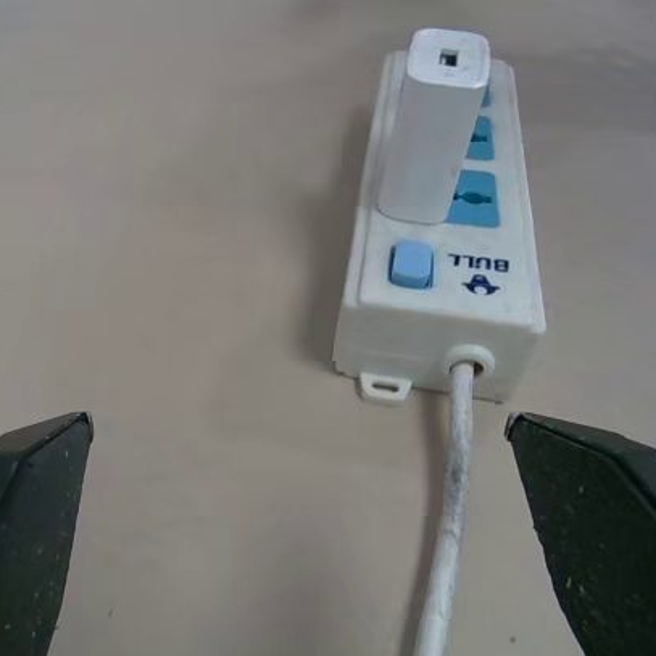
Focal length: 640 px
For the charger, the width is 20 millimetres.
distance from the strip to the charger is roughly 31 millimetres
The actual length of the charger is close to 51 millimetres.
